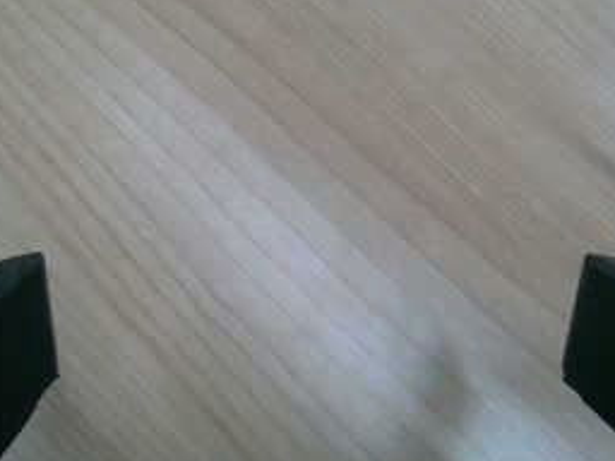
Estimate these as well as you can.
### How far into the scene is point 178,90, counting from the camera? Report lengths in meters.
0.147 m

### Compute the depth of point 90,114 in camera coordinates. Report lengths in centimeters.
14.1 cm

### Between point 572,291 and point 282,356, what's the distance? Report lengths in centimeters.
7.5 cm

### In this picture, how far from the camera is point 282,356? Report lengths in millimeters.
122 mm

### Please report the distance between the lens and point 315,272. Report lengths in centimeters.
13.1 cm

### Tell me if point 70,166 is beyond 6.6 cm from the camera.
yep

